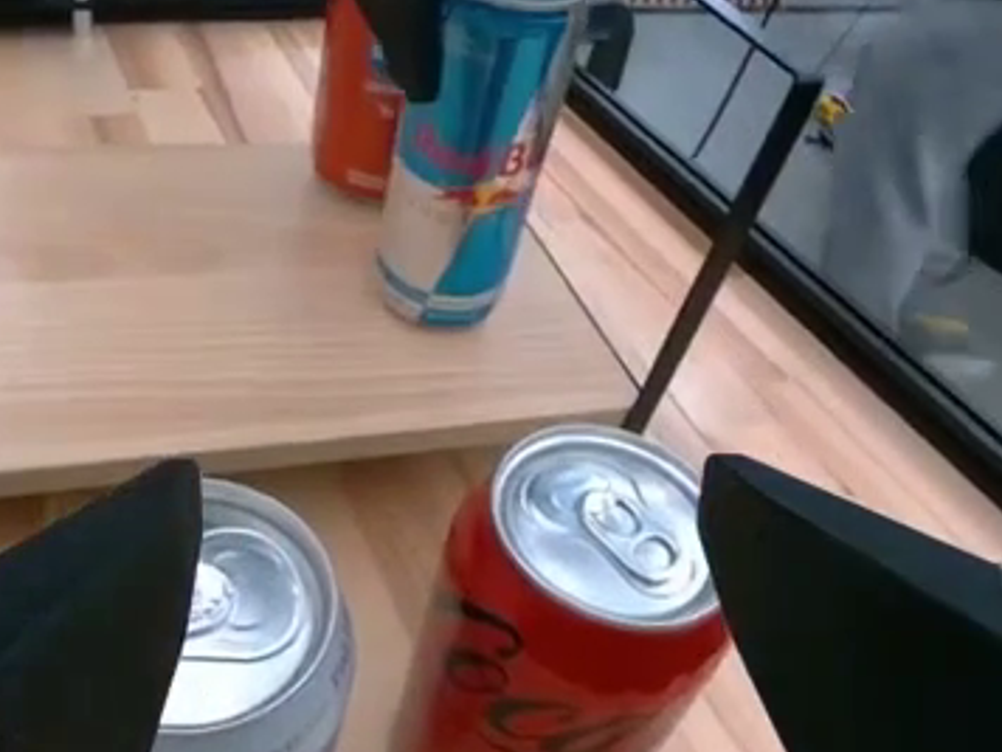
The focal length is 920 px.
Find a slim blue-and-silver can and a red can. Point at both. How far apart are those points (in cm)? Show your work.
Slim blue-and-silver can: at (474, 133), depth: about 30.1 cm
Red can: at (572, 635), depth: about 17.6 cm
Difference across the image: about 12.4 cm
Depth difference = 30.1 - 17.6 = 12.5 cm
Distance = sqrt(difference across the image^2 + depth difference^2) = sqrt(12.4^2 + 12.5^2) = 17.6 cm
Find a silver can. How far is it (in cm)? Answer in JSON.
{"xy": [260, 688], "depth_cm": 15.6}
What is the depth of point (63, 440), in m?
0.29
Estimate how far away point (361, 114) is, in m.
0.39
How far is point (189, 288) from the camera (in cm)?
35.4
